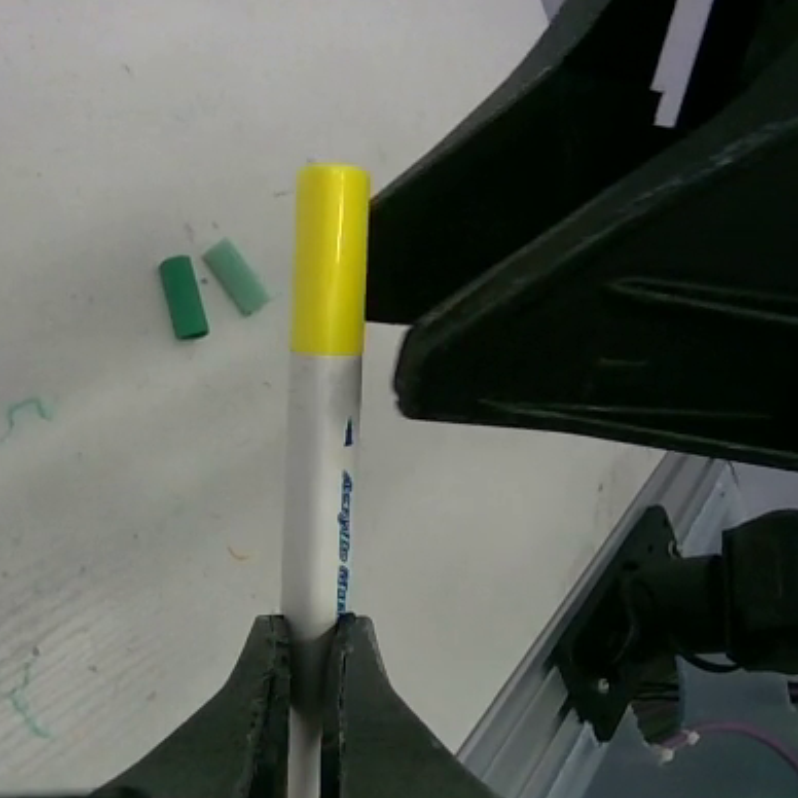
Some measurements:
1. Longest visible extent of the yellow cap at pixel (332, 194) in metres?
roughly 0.030 m
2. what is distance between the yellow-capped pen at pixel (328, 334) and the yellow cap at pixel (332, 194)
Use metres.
roughly 0.022 m
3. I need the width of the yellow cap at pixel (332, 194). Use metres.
roughly 0.011 m
